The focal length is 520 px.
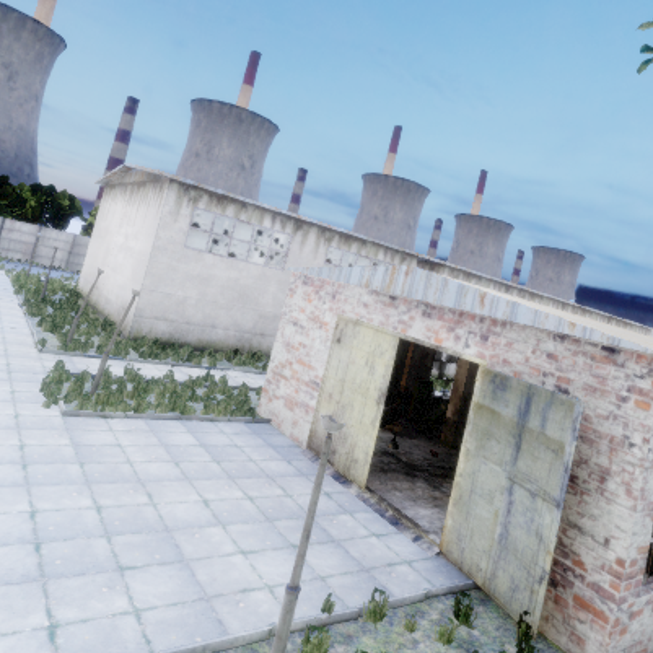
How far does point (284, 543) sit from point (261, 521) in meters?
0.82

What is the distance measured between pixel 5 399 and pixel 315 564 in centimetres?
979

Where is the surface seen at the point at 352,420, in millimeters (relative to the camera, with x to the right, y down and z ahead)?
(774, 2431, 14313)

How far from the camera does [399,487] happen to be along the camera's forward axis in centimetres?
1428

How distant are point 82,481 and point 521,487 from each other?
845 centimetres

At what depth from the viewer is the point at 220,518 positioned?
10.9 m

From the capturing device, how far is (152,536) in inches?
388

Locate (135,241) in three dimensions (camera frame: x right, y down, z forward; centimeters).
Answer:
(-975, -456, 2797)

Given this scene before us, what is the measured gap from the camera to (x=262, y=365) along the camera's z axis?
2610 centimetres

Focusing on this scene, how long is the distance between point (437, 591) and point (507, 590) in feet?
3.97

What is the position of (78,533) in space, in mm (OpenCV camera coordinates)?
(-3951, 3278, 9521)

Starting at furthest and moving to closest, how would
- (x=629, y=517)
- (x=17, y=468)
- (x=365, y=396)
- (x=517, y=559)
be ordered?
(x=365, y=396)
(x=17, y=468)
(x=517, y=559)
(x=629, y=517)

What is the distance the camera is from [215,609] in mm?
8282

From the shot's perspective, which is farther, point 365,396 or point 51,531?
point 365,396

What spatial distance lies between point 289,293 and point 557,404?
11.0 meters

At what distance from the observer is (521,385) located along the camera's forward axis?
31.9 feet

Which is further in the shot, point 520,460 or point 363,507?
point 363,507

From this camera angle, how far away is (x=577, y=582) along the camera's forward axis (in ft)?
28.8

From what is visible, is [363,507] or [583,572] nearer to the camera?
[583,572]

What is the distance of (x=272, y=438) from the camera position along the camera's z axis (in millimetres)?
16386

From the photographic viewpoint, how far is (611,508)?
27.6 ft

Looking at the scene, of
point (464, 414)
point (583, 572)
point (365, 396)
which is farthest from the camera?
point (464, 414)

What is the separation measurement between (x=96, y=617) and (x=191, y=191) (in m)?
21.0
